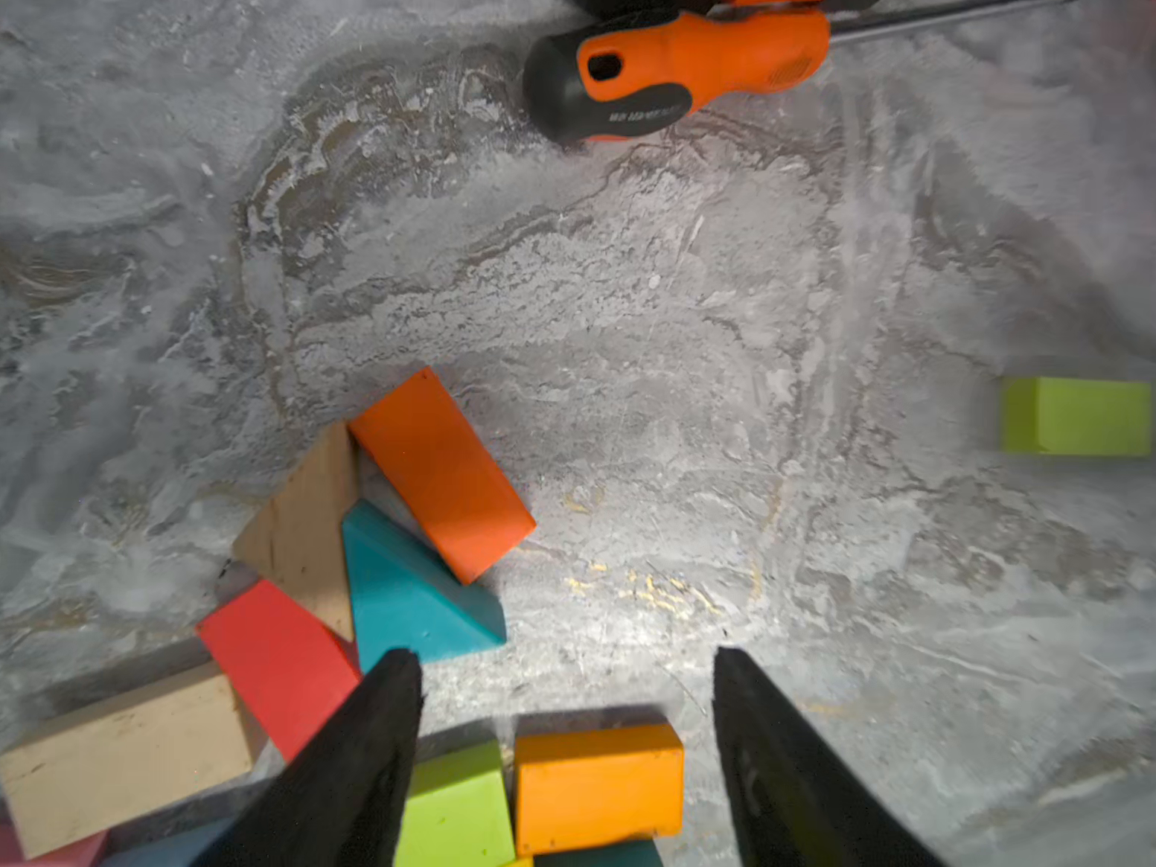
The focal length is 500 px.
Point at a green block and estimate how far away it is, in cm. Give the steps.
Location: (1063, 415)
Edges: (1075, 454), (1079, 379)
Span in the image = √((1079 - 1075)² + (454 - 379)²) = 75 px
Physical span ≈ 2.9 cm
Distance = focal length × physical span / span in the image = 500 × 2.9 / 75 = 19.3 cm
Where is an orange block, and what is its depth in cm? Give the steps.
Location: (596, 781)
Edges: (516, 797), (682, 782)
Span in the image = √((682 - 516)² + (797 - 782)²) = 167 px
Physical span ≈ 5.8 cm
Distance = focal length × physical span / span in the image = 500 × 5.8 / 167 = 17.4 cm
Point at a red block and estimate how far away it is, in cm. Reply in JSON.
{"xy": [289, 667], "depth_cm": 15.0}
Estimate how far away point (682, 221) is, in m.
0.186
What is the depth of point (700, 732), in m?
0.190
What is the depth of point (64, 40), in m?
0.150
